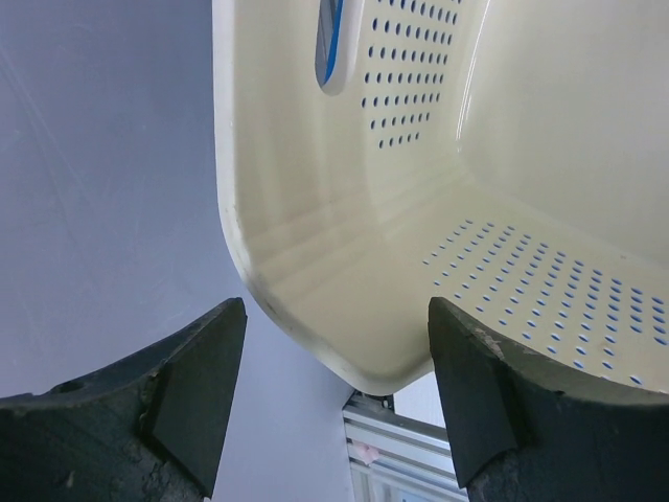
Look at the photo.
lateral correction for the cream perforated plastic basket located at (477, 164):
right
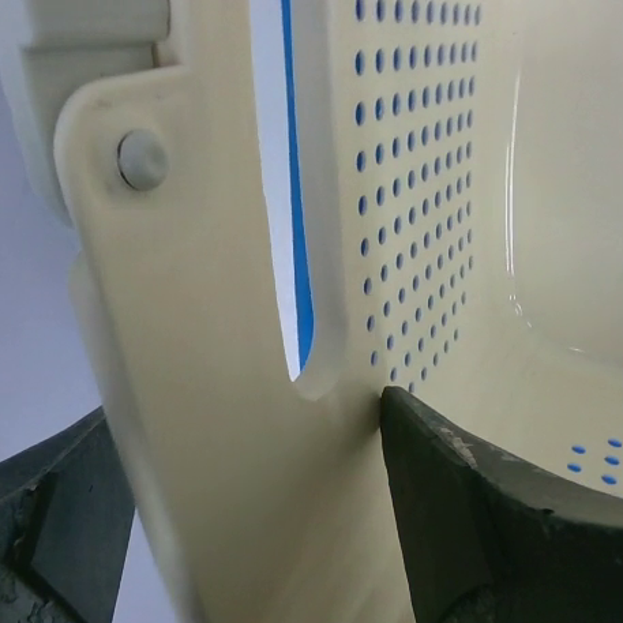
lateral correction for the cream perforated plastic basket located at (432, 265):
right
